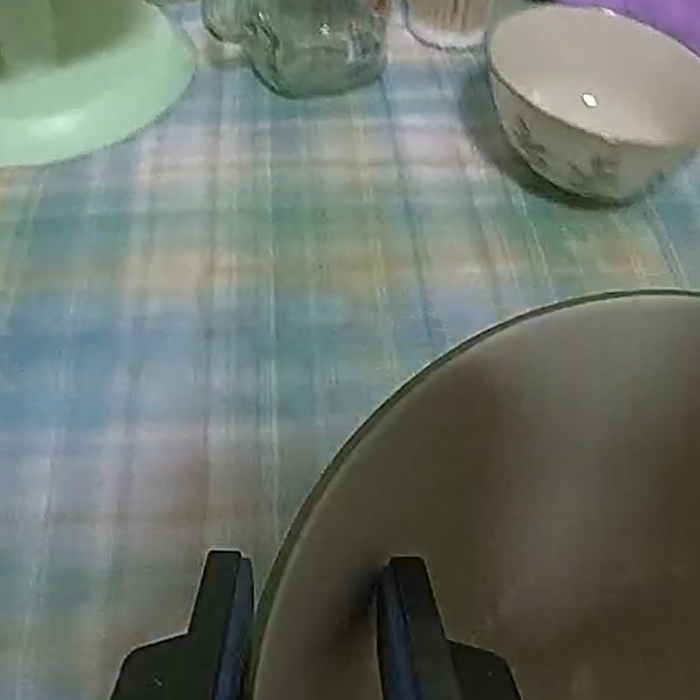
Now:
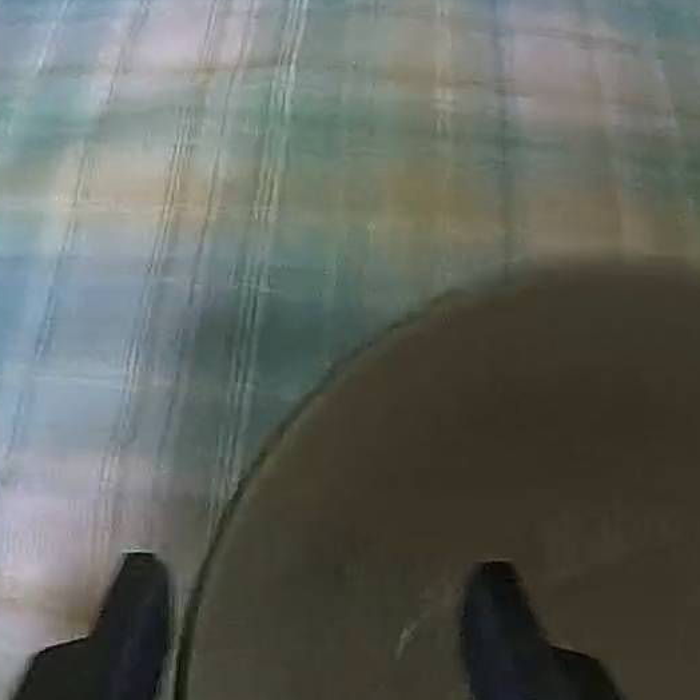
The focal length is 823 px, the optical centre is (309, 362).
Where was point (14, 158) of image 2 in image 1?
[40, 612]
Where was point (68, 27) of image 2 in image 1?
[62, 463]
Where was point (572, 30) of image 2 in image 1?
hidden
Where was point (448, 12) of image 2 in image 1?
hidden
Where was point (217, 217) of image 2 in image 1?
hidden
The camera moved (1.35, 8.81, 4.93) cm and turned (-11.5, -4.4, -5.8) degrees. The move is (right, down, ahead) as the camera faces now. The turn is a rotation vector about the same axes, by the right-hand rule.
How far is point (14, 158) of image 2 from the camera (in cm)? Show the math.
Match in image 1: (40, 612)
Lens distortion: too large to triangulate
Depth ≈ 24.4 cm
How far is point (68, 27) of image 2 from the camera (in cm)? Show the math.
Match in image 1: (62, 463)
Lens distortion: too large to triangulate
Depth ≈ 27.1 cm
